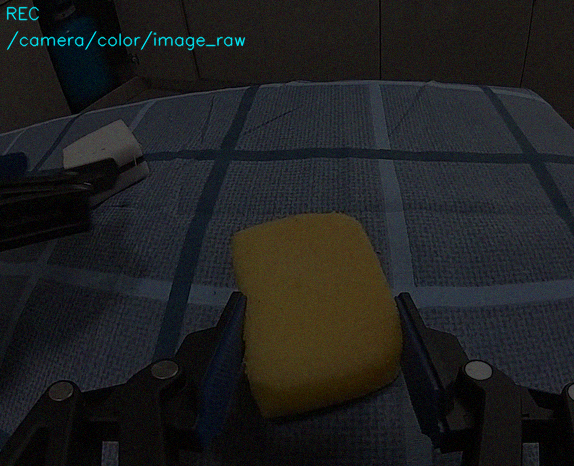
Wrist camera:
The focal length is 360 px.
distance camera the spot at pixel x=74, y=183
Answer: 13.8 centimetres
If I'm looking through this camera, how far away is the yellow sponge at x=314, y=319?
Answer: 11.1 centimetres
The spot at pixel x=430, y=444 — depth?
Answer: 10.7 centimetres
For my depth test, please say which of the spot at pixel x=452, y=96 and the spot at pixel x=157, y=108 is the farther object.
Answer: the spot at pixel x=157, y=108
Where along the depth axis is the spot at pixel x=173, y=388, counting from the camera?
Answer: 7.4 centimetres
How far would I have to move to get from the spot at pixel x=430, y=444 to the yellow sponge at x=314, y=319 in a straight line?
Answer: 6.5 centimetres
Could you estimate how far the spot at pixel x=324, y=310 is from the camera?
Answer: 11.3 centimetres
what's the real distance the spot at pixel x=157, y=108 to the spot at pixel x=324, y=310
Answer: 27.2 centimetres
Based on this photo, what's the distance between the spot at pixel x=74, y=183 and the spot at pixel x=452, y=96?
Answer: 27.5 centimetres
